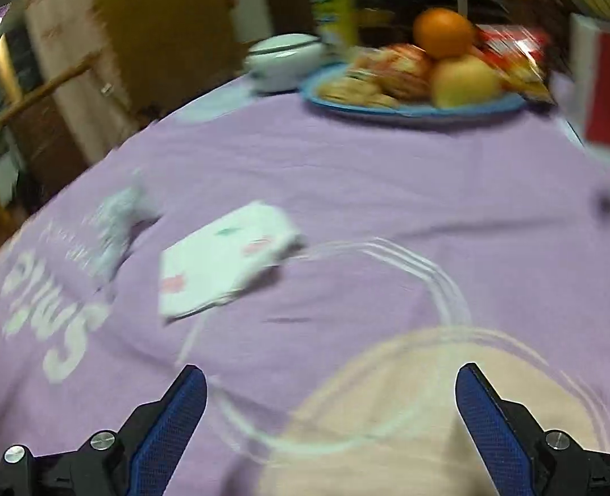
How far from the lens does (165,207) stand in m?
0.322

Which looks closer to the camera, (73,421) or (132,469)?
(132,469)

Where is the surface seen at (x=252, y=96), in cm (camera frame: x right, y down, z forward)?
(-9.2, -25.8, 55.6)

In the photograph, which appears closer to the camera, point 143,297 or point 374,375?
point 374,375

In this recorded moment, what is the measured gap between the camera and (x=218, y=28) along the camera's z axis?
2.091 m

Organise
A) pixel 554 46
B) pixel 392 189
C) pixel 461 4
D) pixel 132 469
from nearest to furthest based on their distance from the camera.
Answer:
pixel 132 469, pixel 392 189, pixel 554 46, pixel 461 4

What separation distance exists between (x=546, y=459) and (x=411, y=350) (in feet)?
0.340

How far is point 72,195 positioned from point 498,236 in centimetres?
50.6

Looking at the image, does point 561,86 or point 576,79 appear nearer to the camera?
point 576,79

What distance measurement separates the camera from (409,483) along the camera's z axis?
0.369ft

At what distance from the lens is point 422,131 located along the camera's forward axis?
339mm

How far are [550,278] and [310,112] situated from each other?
35.5 cm

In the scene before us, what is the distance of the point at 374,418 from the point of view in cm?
13.8

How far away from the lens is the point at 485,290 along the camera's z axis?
176 mm

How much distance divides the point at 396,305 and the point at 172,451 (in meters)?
0.135

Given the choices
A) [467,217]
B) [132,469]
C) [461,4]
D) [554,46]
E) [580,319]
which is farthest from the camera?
[461,4]

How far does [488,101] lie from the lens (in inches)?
12.99

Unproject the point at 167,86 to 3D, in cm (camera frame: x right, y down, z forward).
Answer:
(-87.3, -101.9, 191.7)

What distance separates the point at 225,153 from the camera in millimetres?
385

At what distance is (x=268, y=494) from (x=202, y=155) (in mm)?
366

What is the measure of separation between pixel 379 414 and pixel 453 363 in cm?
4.4

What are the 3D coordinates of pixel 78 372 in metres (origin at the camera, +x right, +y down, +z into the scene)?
(-0.154, 0.079, 0.189)

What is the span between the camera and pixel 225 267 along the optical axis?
8.89 inches
